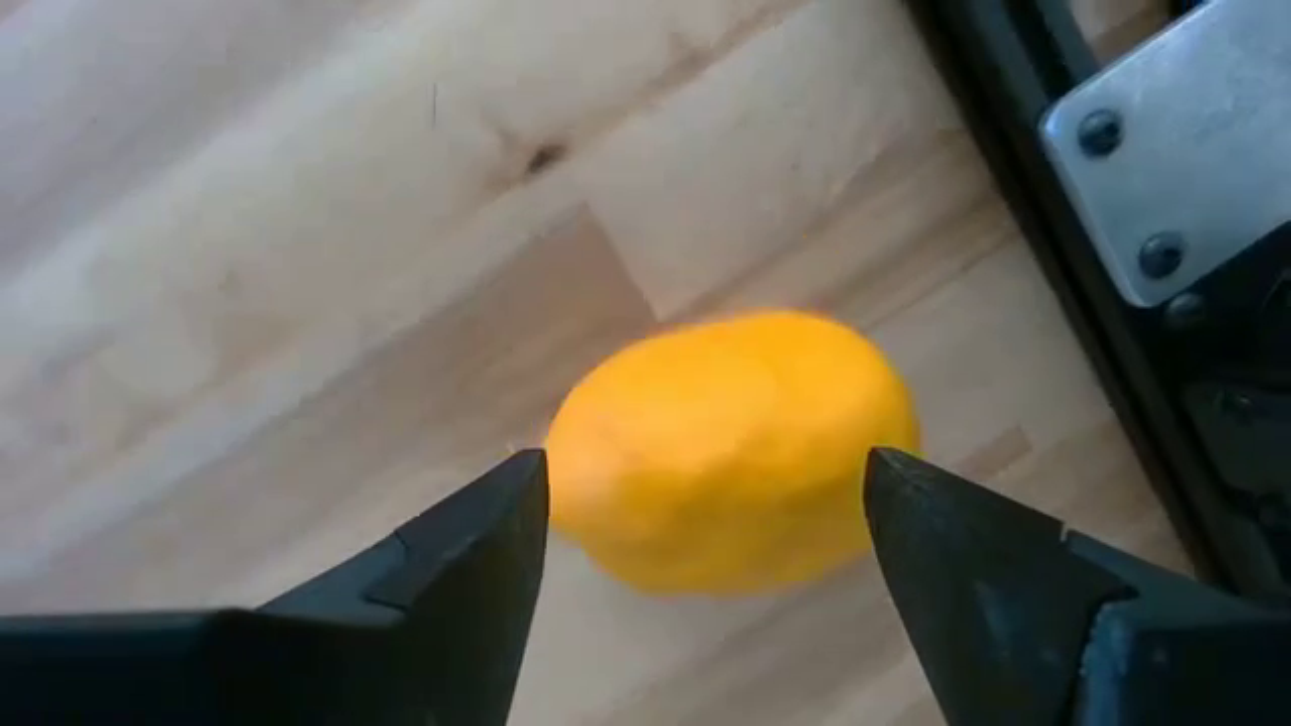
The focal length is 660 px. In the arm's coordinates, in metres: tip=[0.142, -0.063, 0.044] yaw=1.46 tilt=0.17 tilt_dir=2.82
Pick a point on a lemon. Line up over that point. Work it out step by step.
Lemon: at (731, 448)
Where the gripper would land: (706, 438)
Gap right in the picture ≈ 0.004 m
Gap up in the picture ≈ -0.003 m
Picture right, in the arm's axes = (cos(yaw), sin(yaw)) = (cos(1.46), sin(1.46)) = (0.111, 0.994)
Picture up, in the arm's axes = (-sin(yaw), cos(yaw)) = (-0.994, 0.111)
Move = gap right × picture right + gap up × picture up = 0.004 × (0.111, 0.994) + (-0.003) × (-0.994, 0.111) = (0.003, 0.004) m
Target = tip + move = (0.142, -0.063) + (0.003, 0.004) = (0.145, -0.059) m
Distance to move = √(0.003² + 0.004²) = 0.005 m
Already lined up (within 0.02 m)? 0.005 < 0.02, so yes
